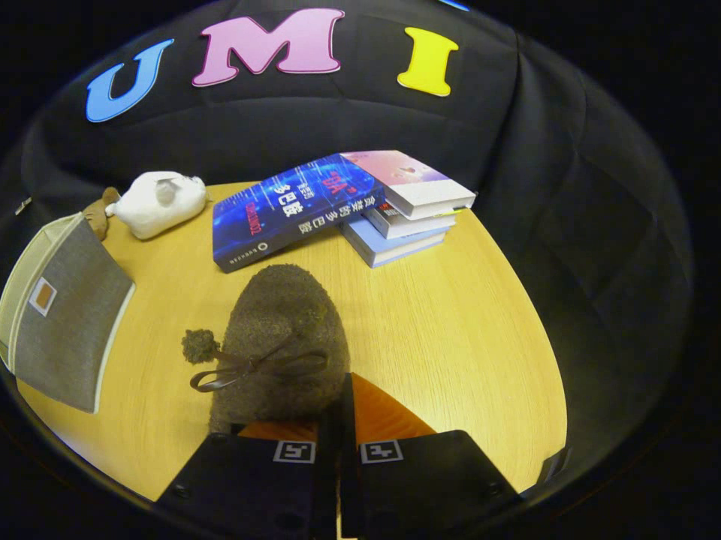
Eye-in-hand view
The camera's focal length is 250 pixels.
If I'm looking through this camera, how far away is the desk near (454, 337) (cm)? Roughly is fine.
about 29 centimeters
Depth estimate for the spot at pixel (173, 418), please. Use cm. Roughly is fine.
about 17 centimeters
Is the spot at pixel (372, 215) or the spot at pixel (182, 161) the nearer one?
the spot at pixel (372, 215)
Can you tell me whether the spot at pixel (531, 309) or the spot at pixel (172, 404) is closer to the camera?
the spot at pixel (172, 404)
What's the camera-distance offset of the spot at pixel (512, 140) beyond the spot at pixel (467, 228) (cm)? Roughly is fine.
about 10 centimeters
